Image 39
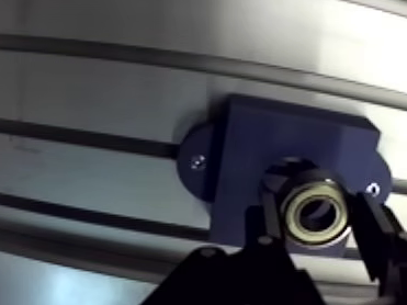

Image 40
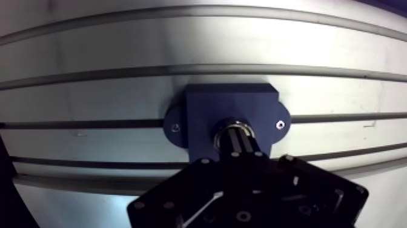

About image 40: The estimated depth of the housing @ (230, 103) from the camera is 18.4 centimeters.
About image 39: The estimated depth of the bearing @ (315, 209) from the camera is 17.6 centimeters.
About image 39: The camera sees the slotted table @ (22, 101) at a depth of 22.4 centimeters.
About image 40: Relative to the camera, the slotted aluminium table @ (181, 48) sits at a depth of 18.6 centimeters.
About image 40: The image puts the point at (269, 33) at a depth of 18.0 centimeters.
